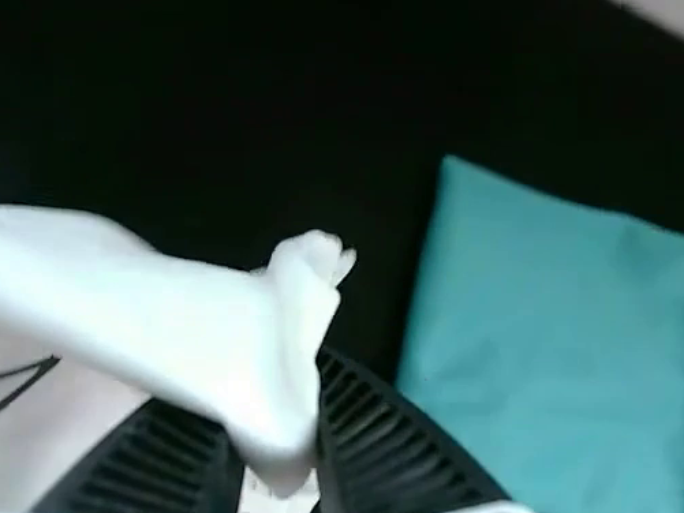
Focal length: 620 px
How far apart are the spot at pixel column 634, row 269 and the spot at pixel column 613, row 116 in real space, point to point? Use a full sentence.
The 3D distance between the spot at pixel column 634, row 269 and the spot at pixel column 613, row 116 comes to 3.5 in.
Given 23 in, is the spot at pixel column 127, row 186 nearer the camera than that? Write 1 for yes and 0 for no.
1
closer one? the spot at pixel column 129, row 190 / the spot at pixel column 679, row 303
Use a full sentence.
Comparing the spot at pixel column 129, row 190 with the spot at pixel column 679, row 303, the nearer to the camera is the spot at pixel column 129, row 190.
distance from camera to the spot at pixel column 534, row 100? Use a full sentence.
The spot at pixel column 534, row 100 is at a depth of 13.2 in.
